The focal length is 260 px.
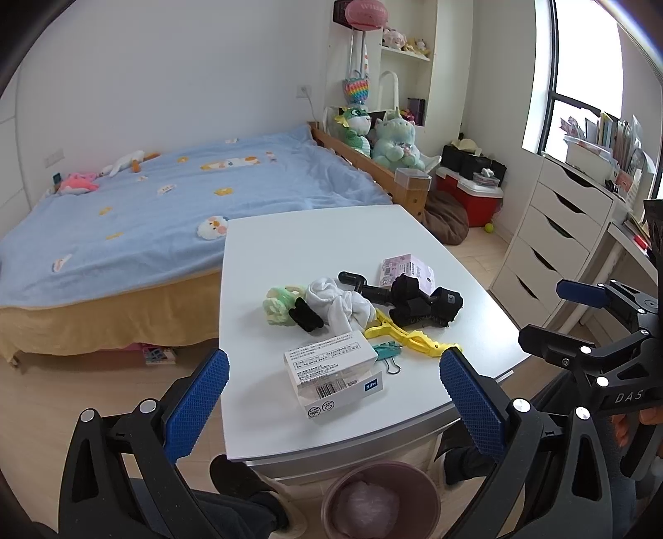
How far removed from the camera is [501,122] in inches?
47.05

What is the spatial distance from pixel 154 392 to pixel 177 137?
138.1 centimetres

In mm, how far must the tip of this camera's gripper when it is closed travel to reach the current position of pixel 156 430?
95

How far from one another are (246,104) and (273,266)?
1.37 metres

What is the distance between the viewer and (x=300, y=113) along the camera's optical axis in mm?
1284

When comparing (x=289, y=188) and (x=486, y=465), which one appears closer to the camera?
(x=486, y=465)

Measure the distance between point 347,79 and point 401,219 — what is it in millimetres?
1145

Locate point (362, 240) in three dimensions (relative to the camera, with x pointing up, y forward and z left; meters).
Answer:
(0.063, 0.391, -0.044)

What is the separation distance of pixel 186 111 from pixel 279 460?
1.66m

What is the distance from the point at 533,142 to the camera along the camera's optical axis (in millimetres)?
1103

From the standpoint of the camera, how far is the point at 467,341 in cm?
25.3

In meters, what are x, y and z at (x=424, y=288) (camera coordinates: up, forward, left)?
(-0.009, 0.299, -0.110)

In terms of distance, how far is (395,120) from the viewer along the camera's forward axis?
3.744 ft

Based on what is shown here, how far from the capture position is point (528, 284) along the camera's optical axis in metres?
0.83

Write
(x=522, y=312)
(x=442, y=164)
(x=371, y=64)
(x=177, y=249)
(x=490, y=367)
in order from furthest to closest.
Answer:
(x=442, y=164), (x=371, y=64), (x=522, y=312), (x=177, y=249), (x=490, y=367)

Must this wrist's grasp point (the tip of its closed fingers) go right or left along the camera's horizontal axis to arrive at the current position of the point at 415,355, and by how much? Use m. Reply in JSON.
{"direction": "right", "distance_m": 0.081}

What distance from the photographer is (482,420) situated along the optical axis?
2.54 inches

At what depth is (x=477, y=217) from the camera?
4.790ft

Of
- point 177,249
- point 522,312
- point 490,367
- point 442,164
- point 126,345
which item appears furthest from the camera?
point 442,164

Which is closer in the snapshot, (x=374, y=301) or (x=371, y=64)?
(x=374, y=301)

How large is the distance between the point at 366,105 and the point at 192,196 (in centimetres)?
107.3

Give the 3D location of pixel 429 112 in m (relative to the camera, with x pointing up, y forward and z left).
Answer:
(1.085, 1.292, -0.605)

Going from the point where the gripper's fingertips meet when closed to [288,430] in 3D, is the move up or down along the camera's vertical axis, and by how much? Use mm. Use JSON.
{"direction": "down", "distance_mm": 85}

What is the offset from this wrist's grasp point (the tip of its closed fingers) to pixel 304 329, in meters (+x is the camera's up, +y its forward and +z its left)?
(-0.013, 0.118, 0.029)

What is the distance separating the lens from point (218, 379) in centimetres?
9.4

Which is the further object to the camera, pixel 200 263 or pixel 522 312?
pixel 522 312

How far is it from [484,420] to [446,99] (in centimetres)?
185.0
